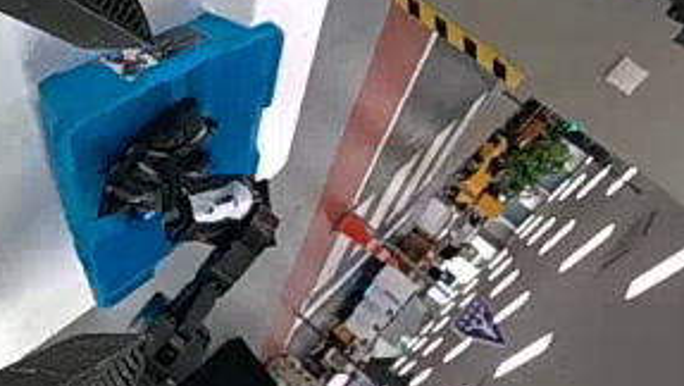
Operator: what is distance of the surface at column 318, row 10 to the camera
Robot: 0.68 m
Operator: distance camera the labelled packet at pixel column 132, row 60
Robot: 0.43 m
Operator: From where the camera is, is the surface at column 327, row 153 the more distant one compared to the surface at column 413, row 110? (yes/no)
Robot: No
Operator: How far does the camera sit from the surface at column 561, row 320?
Robot: 6.00 m
Operator: Can you tell me which is farther away, the surface at column 616, row 189 or the surface at column 465, row 5?
Robot: The surface at column 616, row 189
Operator: The surface at column 392, row 160: less than 2.2 m from camera? (yes/no)
Robot: No
